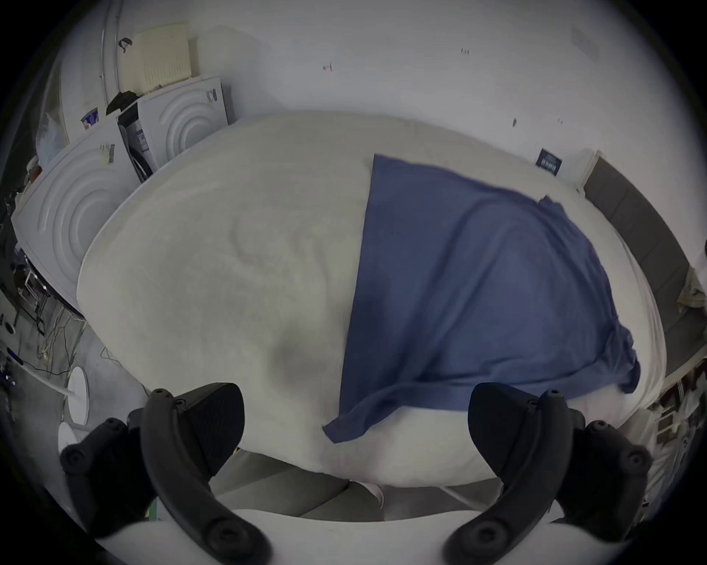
[INFO] deeper of the spot at pixel (x=389, y=345) and the spot at pixel (x=521, y=230): the spot at pixel (x=521, y=230)
[INFO] distance from the spot at pixel (x=521, y=230) to the spot at pixel (x=401, y=344): 35.6 cm
[INFO] nearer of the spot at pixel (x=432, y=264) and the spot at pixel (x=296, y=332): the spot at pixel (x=296, y=332)
[INFO] the spot at pixel (x=401, y=344) camera range: 19.2 cm
[INFO] measured distance the spot at pixel (x=432, y=264) to the spot at pixel (x=354, y=228): 11.5 cm
[INFO] which farther the spot at pixel (x=355, y=336) or the spot at pixel (x=354, y=228): the spot at pixel (x=354, y=228)
